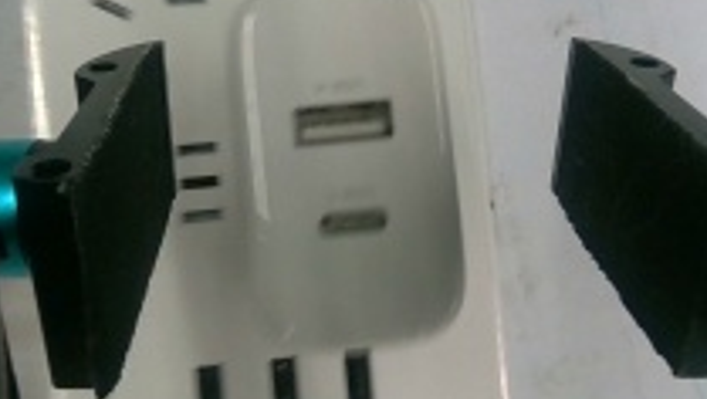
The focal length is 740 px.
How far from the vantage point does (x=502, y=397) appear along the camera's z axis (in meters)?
0.142

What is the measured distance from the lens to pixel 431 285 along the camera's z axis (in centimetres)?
14.0

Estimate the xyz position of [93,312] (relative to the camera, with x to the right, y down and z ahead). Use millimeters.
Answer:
(-28, 12, 79)

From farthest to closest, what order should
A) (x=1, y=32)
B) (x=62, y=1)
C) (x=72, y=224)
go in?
(x=1, y=32) → (x=62, y=1) → (x=72, y=224)

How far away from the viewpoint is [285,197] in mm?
138

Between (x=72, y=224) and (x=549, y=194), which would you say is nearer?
(x=72, y=224)

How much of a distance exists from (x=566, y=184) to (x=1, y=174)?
0.261 ft

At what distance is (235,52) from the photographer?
0.138 metres

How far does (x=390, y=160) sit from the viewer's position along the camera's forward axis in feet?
0.455

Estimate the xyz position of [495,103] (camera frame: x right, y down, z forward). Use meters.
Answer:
(0.033, -0.023, 0.175)

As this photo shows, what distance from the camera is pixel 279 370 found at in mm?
138

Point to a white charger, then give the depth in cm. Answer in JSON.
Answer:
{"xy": [350, 153], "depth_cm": 13.8}

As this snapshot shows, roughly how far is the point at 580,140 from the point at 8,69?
0.412 ft

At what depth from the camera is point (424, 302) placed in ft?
0.458

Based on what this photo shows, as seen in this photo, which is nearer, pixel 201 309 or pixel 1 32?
pixel 201 309

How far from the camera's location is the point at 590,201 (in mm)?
105

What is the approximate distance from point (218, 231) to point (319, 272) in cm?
2.0

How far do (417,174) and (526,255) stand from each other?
50 millimetres
